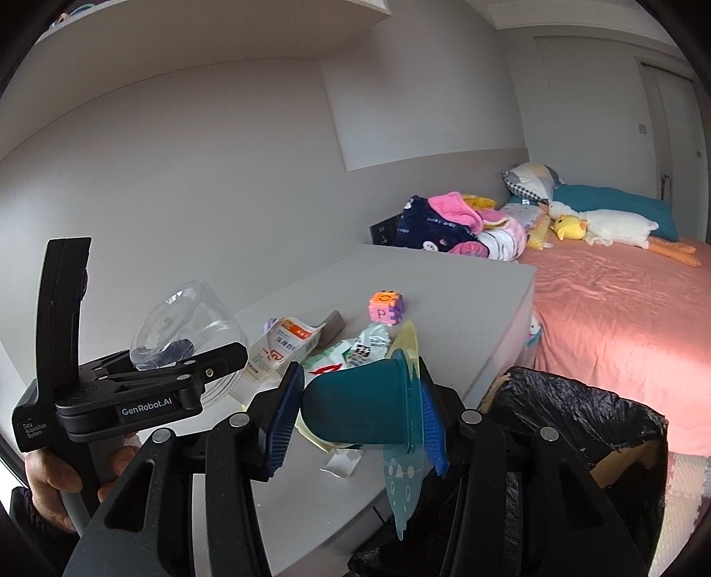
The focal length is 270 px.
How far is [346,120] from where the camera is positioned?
0.656 meters

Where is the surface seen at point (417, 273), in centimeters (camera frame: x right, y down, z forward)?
(12.0, -4.9, 53.1)

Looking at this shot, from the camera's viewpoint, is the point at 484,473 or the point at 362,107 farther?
the point at 362,107

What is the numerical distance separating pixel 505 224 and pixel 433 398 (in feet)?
3.399

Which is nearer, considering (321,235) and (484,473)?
(484,473)

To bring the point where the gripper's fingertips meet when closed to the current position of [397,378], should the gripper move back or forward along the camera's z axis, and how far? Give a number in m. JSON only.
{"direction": "back", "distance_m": 0.023}

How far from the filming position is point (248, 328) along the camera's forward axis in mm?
492

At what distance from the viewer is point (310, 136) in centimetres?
59.6

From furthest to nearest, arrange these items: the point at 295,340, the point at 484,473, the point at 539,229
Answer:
the point at 539,229, the point at 295,340, the point at 484,473

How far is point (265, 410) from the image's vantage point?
81mm

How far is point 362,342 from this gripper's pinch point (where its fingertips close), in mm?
171

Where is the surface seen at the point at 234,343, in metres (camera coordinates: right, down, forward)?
(-0.080, 0.029, 0.164)

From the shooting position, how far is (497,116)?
1.459m

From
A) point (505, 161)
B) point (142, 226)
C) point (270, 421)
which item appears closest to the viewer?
point (270, 421)

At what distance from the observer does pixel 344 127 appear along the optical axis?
0.656 meters

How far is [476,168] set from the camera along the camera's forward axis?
124.7cm

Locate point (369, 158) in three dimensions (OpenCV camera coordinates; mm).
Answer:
(37, -419, 740)

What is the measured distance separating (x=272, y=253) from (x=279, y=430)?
0.573 metres

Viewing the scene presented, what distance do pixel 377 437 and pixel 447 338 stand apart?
271 millimetres

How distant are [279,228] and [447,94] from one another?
1.083 meters

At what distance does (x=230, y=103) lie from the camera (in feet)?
1.428

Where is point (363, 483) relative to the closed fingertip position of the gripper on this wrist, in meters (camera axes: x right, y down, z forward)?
(0.005, 0.125, 0.069)

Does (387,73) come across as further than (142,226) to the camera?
Yes

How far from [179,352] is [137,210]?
430mm

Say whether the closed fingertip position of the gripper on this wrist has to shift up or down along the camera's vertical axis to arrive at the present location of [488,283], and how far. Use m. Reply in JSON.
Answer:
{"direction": "up", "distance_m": 0.063}

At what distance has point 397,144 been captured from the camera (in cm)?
81.1

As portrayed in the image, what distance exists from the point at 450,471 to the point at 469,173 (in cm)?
143.8
